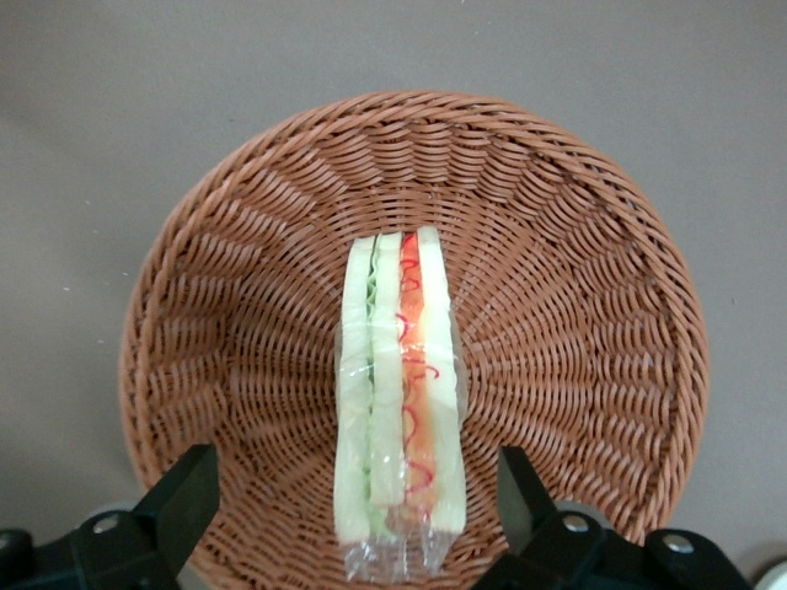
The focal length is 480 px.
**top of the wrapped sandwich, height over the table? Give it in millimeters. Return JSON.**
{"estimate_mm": 127}

